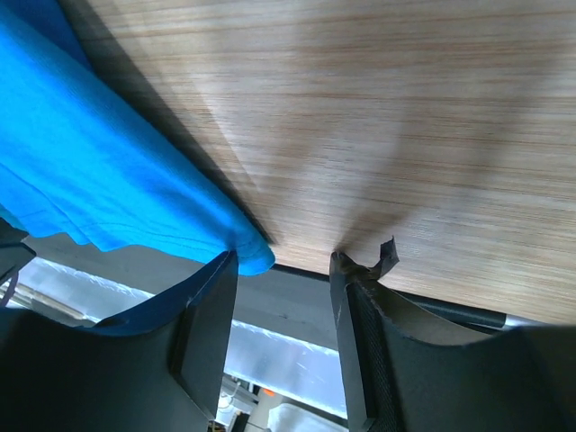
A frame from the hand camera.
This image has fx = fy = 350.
(1) If you measured from the camera, how much farther would point (133, 279) be than point (187, 39)?
Solution: Close to 8.2 in.
(2) How far from the camera would you say point (287, 67) is?
Solution: Depth: 3.3 in.
(3) how far past point (238, 76) is point (247, 211), depth-wise
Solution: Point (247, 211) is farther by 2.2 in.
(4) Distance, point (187, 39) to point (49, 262)?
Solution: About 15.2 in apart.
(5) Estimate depth: point (466, 112).
Solution: Estimated at 3.0 in.
(6) Please determine how far apart point (247, 211) and point (238, 76) are.
Solution: Estimated: 2.6 in.
(7) For this image, determine the depth of point (49, 262).
Solution: Roughly 14.8 in from the viewpoint.
